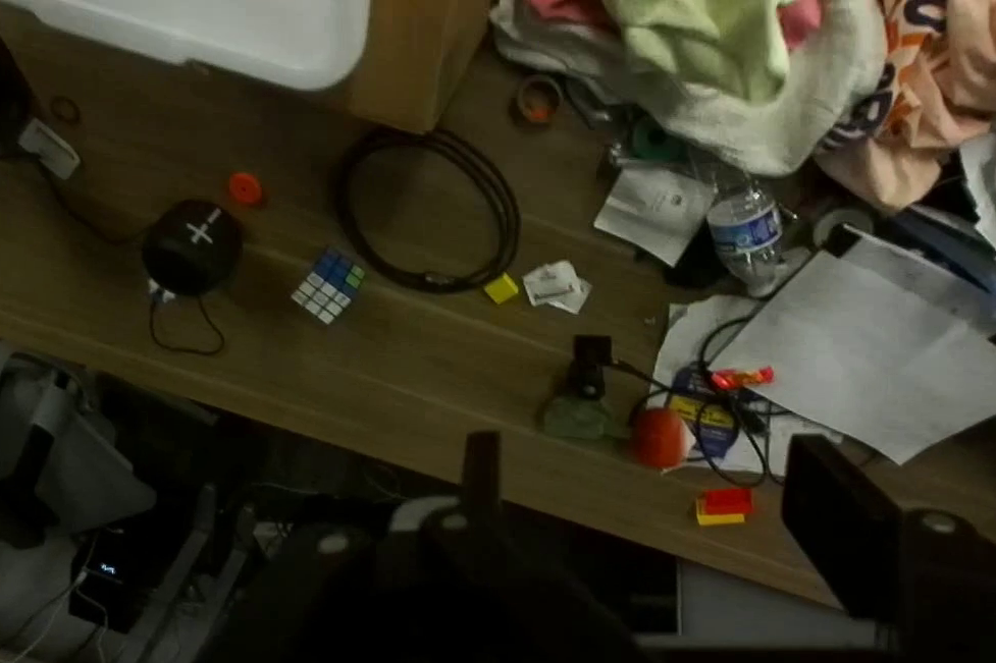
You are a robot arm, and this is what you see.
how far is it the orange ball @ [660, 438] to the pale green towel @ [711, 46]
Around 51.5 centimeters, point to point.
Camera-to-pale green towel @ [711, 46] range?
Somewhere near 59.0 centimeters.
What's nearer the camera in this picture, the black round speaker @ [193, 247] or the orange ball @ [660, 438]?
That would be the black round speaker.
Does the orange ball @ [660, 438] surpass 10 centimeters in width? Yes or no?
No.
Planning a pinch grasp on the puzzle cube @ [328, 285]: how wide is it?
I'd estimate 8.3 centimeters.
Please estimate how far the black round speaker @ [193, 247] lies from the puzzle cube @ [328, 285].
About 15.2 centimeters apart.
